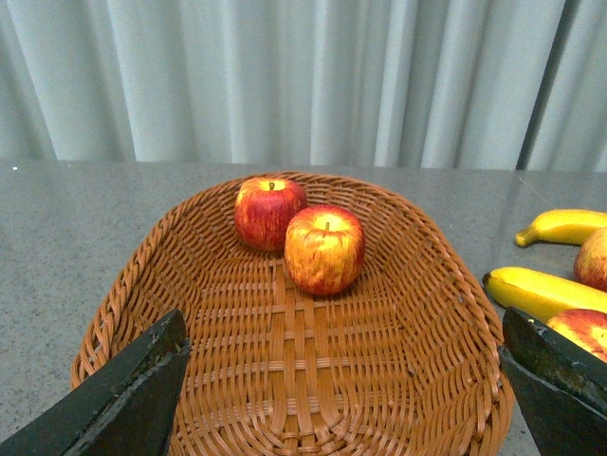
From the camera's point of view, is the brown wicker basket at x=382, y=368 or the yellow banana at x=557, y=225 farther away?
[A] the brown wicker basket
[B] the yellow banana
[B]
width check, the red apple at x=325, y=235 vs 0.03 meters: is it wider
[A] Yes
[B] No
[A]
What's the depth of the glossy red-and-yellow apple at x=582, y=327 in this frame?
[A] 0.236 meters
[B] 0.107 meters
[A]
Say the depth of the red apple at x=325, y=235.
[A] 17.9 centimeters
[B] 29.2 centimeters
[B]
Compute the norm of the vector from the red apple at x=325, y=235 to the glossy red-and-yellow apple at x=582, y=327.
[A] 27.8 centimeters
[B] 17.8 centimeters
[B]
